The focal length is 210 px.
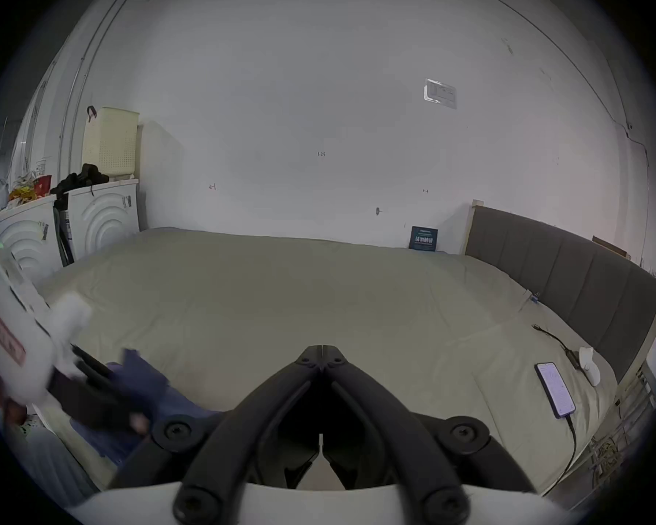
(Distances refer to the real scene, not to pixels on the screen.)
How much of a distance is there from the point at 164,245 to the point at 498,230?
161.2 cm

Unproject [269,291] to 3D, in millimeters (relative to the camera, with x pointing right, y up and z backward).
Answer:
(-158, -79, -548)

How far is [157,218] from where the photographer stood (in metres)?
1.13

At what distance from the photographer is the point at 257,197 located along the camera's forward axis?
109.3cm

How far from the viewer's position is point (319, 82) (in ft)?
2.81

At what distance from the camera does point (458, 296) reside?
22.93 inches

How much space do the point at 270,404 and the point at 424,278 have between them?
74.8 centimetres

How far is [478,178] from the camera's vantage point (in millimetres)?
1008

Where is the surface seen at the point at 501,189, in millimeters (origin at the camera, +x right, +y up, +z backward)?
(1164, 475, -1015)

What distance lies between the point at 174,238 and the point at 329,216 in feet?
2.82

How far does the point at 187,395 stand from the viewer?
0.23 metres

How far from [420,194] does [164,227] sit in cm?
160.5

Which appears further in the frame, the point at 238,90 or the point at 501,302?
the point at 238,90

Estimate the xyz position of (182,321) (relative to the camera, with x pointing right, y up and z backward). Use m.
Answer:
(-0.317, -0.133, -0.372)

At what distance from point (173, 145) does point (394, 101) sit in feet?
4.55

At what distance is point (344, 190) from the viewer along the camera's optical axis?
107.4cm

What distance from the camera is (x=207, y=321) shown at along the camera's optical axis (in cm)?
39.1

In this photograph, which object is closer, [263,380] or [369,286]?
[263,380]

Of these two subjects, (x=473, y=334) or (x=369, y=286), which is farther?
(x=369, y=286)

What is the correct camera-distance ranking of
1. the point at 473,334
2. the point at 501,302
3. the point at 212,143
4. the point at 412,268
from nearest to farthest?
the point at 473,334
the point at 501,302
the point at 412,268
the point at 212,143

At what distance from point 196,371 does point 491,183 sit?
1.63 m

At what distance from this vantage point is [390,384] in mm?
304

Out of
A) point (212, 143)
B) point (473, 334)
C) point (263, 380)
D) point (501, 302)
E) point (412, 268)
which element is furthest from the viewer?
point (212, 143)
